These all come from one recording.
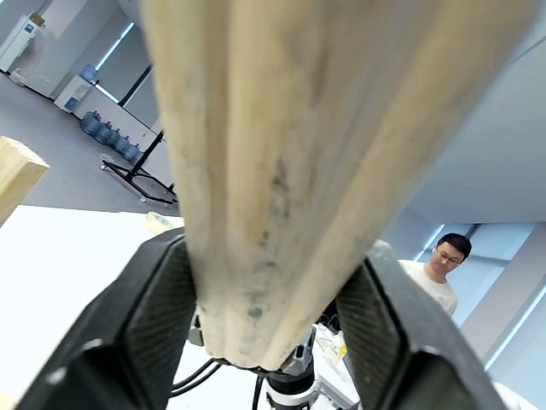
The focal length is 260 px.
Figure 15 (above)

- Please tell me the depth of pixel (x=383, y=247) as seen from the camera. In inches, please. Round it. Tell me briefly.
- The distance from the camera to pixel (x=383, y=247) is 3 inches.
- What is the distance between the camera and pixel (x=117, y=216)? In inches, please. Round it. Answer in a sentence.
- In this image, the depth of pixel (x=117, y=216) is roughly 33 inches.
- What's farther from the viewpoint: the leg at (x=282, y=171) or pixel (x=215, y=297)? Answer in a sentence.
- For the leg at (x=282, y=171) versus pixel (x=215, y=297), the deeper object is pixel (x=215, y=297).
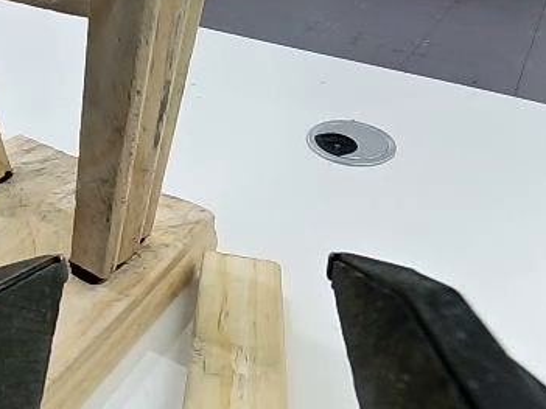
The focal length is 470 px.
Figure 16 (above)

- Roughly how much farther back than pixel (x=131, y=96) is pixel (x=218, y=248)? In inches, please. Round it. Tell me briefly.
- Depth-wise, pixel (x=218, y=248) exceeds pixel (x=131, y=96) by 4 inches.
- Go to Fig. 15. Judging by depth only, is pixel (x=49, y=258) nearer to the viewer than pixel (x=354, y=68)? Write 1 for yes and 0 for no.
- 0
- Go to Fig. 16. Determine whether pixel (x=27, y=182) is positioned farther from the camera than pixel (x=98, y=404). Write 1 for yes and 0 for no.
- 1
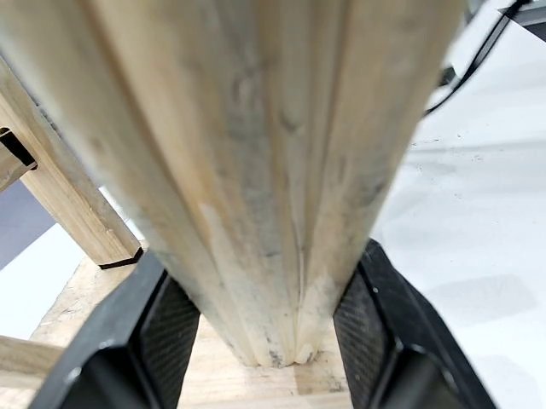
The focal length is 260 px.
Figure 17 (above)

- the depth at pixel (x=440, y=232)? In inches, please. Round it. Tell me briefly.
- From the lens, pixel (x=440, y=232) is about 7 inches away.
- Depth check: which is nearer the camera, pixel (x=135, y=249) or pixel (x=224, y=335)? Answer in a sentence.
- Between pixel (x=135, y=249) and pixel (x=224, y=335), the one more in the foreground is pixel (x=224, y=335).
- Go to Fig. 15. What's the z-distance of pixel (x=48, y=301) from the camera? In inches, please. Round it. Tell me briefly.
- The depth of pixel (x=48, y=301) is 16 inches.
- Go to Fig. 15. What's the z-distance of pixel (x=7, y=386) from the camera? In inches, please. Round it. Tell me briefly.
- The picture puts pixel (x=7, y=386) at a depth of 10 inches.
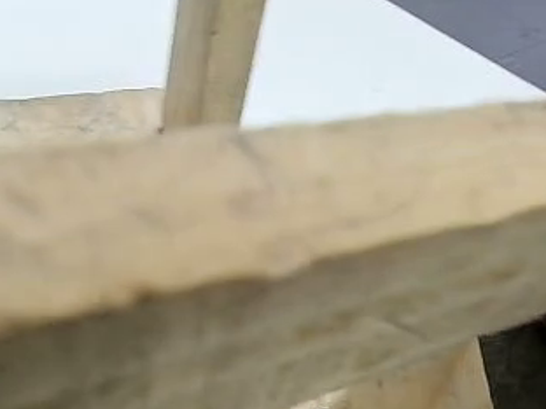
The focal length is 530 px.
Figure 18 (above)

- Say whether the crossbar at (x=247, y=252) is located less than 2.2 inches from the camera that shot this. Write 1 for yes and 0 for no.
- 1
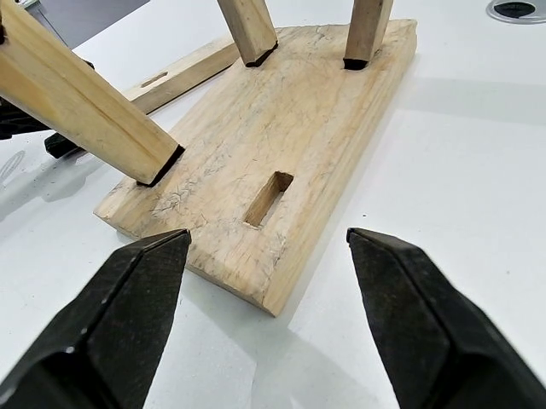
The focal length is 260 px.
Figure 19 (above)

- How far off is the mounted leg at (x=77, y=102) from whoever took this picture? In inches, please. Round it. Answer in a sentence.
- Measured from the camera, the mounted leg at (x=77, y=102) is 5 inches away.
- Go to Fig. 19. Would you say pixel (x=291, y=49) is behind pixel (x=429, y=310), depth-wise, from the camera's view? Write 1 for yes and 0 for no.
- 1
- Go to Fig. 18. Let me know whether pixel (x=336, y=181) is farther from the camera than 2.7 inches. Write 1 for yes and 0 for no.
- 0
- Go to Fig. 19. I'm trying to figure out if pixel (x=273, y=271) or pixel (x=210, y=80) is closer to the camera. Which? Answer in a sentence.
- Out of pixel (x=273, y=271) and pixel (x=210, y=80), closest to the camera is pixel (x=273, y=271).
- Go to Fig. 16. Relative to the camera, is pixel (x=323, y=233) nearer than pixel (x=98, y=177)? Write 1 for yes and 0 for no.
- 0
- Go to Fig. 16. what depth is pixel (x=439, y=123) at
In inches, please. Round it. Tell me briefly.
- Pixel (x=439, y=123) is at a depth of 14 inches.
